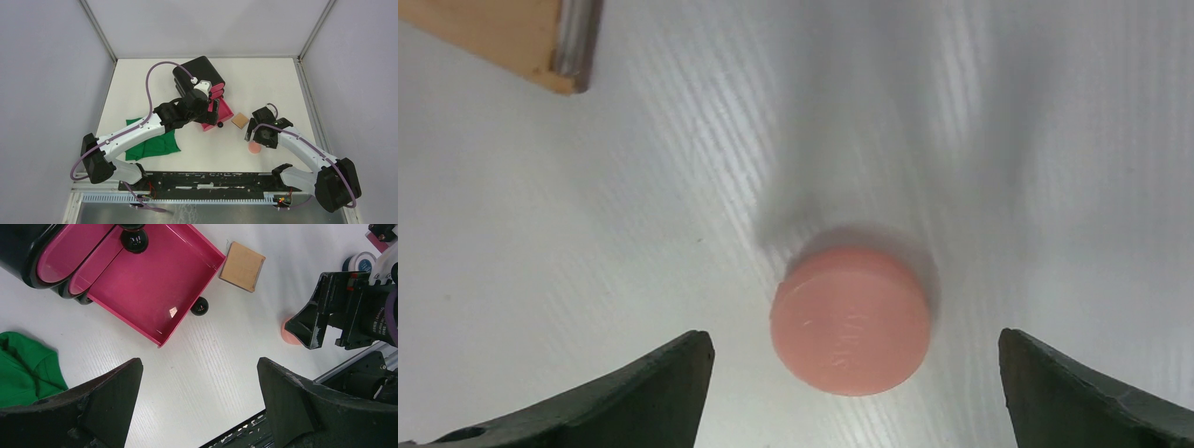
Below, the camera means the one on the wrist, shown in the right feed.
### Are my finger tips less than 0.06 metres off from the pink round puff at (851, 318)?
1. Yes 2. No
1.

